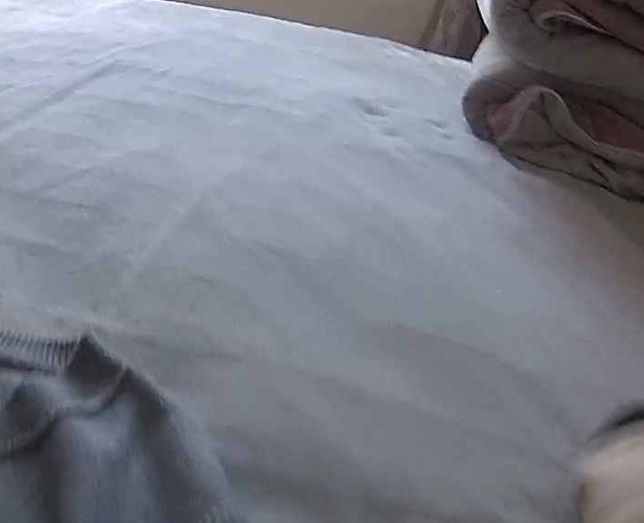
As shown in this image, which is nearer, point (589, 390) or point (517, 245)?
point (589, 390)

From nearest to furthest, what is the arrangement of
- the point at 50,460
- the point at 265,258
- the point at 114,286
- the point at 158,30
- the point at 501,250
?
the point at 50,460 → the point at 114,286 → the point at 265,258 → the point at 501,250 → the point at 158,30

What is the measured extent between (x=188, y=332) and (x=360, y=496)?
11.9 cm

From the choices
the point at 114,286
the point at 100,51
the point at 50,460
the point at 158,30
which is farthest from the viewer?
the point at 158,30

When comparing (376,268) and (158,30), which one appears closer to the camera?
(376,268)

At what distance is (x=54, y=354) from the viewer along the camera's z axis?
28.4 cm

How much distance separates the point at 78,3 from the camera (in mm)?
1058

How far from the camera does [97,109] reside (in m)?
0.576

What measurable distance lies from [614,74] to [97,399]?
63.5 centimetres

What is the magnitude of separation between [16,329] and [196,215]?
0.520ft

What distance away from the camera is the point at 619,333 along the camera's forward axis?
0.423 m

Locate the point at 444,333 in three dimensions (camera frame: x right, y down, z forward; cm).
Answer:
(6.7, 3.8, 36.8)

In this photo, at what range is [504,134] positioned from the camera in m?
0.719

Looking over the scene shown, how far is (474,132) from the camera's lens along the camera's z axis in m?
0.759

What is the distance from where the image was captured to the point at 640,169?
69.5 centimetres

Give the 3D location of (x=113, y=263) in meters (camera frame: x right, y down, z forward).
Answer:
(-0.113, -0.001, 0.360)

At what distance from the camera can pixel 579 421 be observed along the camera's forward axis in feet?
1.077

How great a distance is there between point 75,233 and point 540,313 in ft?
0.942

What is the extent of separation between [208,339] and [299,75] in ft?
1.836

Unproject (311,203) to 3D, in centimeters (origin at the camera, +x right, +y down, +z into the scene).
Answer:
(-0.7, -4.0, 47.8)

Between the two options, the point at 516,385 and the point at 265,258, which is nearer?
the point at 516,385

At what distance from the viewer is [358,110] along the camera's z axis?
2.367 ft

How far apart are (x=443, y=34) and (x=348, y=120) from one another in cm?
144.5
